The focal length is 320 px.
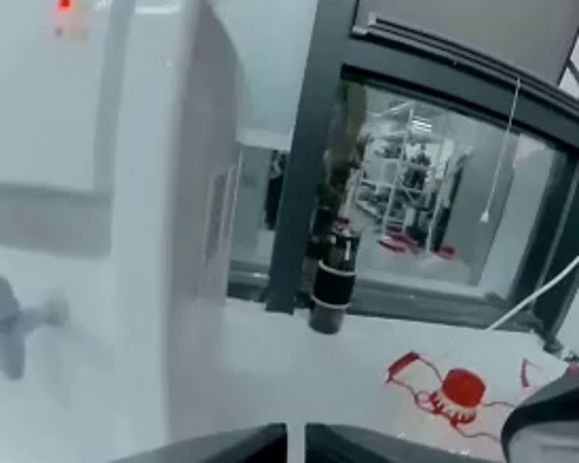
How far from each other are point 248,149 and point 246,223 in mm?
207

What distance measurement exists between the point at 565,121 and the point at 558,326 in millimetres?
695

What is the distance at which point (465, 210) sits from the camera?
98.7 cm

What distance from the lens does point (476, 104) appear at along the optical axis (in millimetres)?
744

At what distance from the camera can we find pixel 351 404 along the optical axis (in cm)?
51.7

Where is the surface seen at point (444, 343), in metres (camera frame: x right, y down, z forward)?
(0.421, 0.297, 0.763)

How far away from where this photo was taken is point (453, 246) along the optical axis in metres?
1.024

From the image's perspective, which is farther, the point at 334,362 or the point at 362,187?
the point at 362,187

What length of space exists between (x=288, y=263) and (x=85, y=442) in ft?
1.927

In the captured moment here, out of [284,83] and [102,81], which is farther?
[284,83]

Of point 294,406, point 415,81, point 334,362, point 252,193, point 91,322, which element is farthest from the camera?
point 252,193

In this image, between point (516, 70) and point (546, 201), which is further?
point (546, 201)

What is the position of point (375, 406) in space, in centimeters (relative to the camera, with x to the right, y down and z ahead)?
(15.8, 32.5, 51.9)

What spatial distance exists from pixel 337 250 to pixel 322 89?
0.358 meters

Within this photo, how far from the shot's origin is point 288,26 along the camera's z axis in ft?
2.509

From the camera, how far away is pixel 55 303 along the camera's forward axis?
179 mm

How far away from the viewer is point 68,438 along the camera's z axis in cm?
21.0

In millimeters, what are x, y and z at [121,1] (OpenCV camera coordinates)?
(-72, -101, 116)

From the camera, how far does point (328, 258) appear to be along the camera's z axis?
2.319 feet

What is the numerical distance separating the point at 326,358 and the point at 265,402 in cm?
17.9

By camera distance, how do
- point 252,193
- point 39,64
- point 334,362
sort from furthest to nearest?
point 252,193, point 334,362, point 39,64

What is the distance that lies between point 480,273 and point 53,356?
1245mm

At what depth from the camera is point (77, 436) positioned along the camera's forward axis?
0.209m
